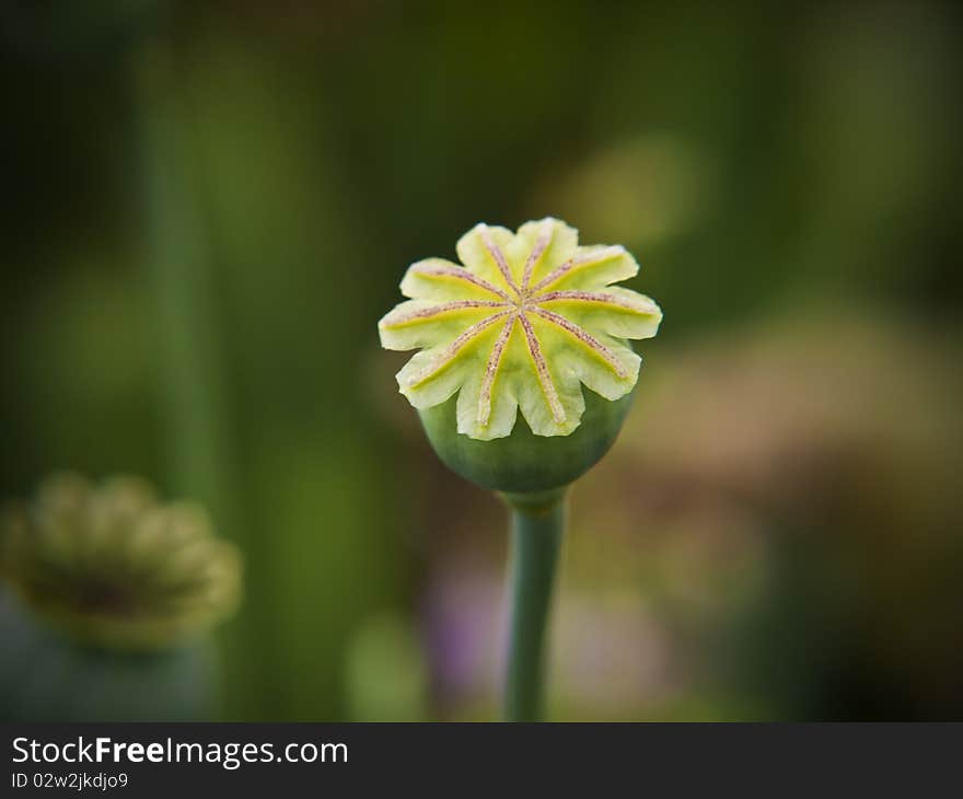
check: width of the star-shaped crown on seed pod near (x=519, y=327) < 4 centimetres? yep
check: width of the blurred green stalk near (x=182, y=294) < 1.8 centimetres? yep
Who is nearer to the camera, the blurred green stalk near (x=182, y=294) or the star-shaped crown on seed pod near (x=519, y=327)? the star-shaped crown on seed pod
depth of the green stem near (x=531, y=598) 16.0 centimetres
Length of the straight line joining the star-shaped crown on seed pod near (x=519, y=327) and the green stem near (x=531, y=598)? 2.3 centimetres
